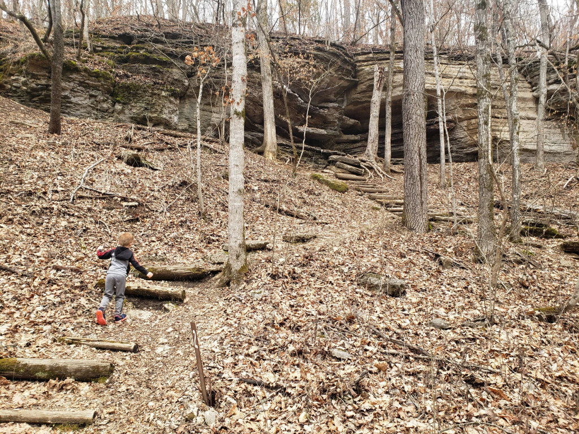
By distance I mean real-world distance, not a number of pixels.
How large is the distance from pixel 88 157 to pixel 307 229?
7895 mm

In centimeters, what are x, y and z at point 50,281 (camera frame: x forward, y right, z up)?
(585, -460, -125)

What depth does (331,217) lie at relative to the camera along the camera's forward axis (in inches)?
480

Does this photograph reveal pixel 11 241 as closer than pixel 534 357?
No

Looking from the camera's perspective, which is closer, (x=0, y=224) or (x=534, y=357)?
(x=534, y=357)

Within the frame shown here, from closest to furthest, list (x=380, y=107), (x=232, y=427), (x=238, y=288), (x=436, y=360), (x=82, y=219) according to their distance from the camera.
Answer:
(x=232, y=427) < (x=436, y=360) < (x=238, y=288) < (x=82, y=219) < (x=380, y=107)

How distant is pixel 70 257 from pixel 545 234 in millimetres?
13471

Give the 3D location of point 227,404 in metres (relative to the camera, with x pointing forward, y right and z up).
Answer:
(3.79, -0.77, -2.34)

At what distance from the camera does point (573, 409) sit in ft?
11.5

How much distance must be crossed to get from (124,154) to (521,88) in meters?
22.6

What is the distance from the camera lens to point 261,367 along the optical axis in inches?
171

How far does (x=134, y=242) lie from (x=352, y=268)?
563 centimetres

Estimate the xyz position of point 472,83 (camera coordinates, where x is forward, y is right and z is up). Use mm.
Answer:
(18781, 11307, 8266)

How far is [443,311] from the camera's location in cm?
570

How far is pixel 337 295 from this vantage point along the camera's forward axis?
609cm

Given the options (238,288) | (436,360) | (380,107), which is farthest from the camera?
(380,107)

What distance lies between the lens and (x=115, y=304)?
18.2ft

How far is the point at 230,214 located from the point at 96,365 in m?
3.42

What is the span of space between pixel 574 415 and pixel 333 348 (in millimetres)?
2823

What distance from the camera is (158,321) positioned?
561cm

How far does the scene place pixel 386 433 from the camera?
3.36 meters

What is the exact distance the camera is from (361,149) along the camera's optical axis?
68.7 feet
